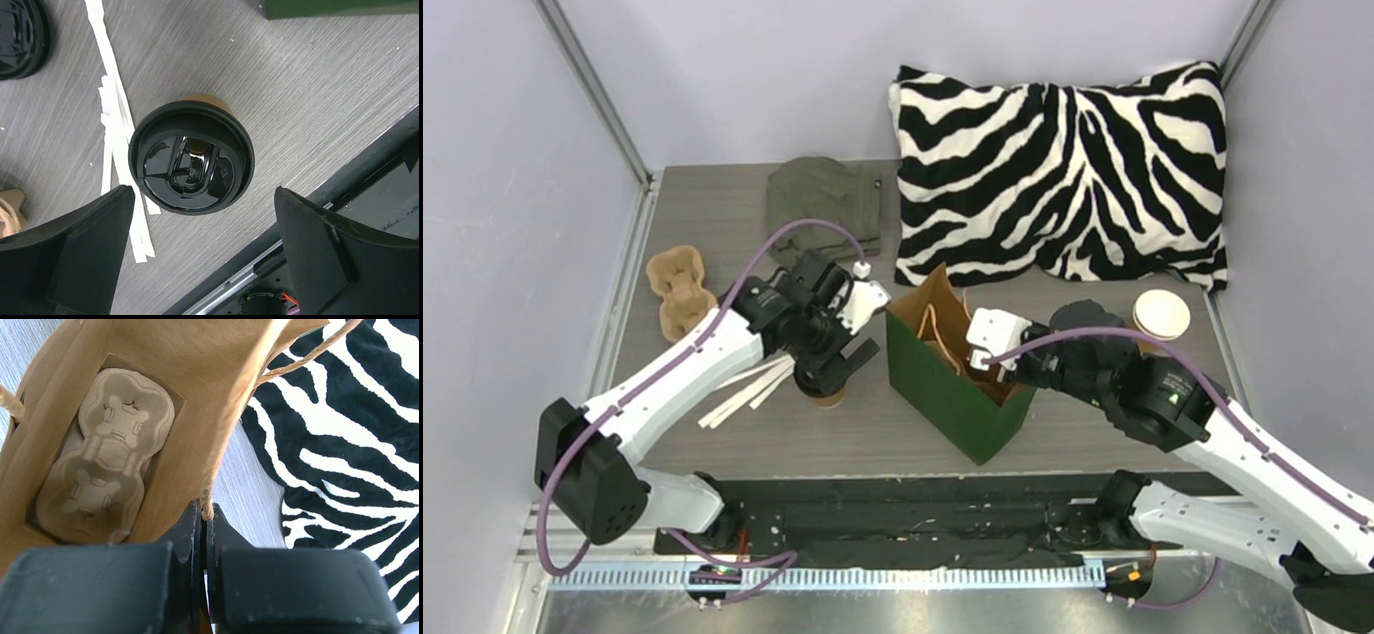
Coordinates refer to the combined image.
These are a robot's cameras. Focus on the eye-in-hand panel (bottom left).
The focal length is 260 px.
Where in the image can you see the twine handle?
(316, 352)

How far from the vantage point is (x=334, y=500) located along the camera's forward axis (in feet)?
1.394

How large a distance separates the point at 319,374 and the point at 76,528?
1.293 feet

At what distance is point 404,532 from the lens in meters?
0.410

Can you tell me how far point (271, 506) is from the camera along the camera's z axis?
1.620ft

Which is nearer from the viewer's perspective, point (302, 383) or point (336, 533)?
point (302, 383)

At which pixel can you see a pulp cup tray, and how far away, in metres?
(105, 457), 0.260 metres

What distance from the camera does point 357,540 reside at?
0.428 m

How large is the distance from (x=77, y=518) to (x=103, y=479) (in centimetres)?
4.6

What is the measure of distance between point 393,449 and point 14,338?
52.0cm

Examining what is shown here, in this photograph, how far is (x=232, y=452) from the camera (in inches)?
17.68

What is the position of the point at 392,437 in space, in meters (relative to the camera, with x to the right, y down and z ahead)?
(0.271, -0.058, 0.377)

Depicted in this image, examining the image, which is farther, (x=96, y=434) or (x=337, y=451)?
(x=337, y=451)

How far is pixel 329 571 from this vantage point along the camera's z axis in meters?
0.033

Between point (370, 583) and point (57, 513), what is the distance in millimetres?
275

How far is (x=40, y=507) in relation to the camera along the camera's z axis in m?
0.243

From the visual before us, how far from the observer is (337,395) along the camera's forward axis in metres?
0.384

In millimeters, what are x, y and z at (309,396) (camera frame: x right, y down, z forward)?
(155, -125, 400)

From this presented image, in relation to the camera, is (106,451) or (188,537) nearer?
(188,537)
